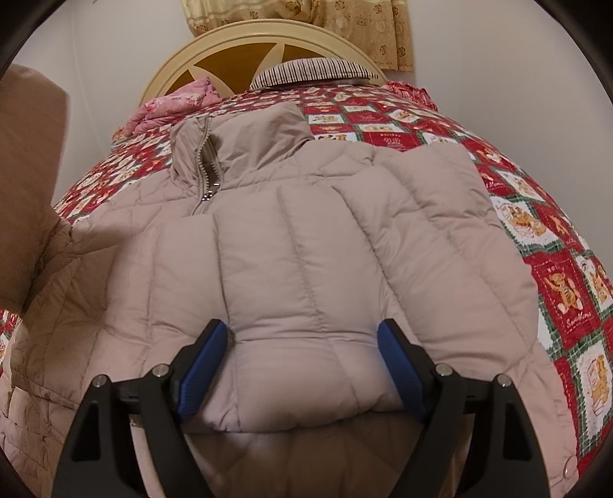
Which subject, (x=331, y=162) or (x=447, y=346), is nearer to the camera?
(x=447, y=346)

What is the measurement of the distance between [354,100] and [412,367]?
2.377ft

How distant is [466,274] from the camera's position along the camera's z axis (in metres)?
0.101

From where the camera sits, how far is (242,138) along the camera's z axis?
0.234 m

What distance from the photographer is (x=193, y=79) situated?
3.664ft

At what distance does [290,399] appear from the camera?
0.264 feet

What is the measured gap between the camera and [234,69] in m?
1.106

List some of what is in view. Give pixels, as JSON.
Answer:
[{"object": "headboard", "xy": [245, 46]}, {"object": "bed", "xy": [567, 276]}]

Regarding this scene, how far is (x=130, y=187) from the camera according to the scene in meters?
0.266

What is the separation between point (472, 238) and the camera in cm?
11.3

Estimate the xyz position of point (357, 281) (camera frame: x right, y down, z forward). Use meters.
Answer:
(0.029, 0.011, 0.117)

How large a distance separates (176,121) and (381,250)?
1182 mm

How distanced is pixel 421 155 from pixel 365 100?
21.60 inches

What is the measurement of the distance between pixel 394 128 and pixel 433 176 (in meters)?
0.302

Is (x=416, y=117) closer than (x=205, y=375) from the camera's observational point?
No

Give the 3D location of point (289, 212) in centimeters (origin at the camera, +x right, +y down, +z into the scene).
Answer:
(-0.7, -3.0, 14.4)

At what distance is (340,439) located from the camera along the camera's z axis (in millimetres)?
76

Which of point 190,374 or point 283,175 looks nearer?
point 190,374
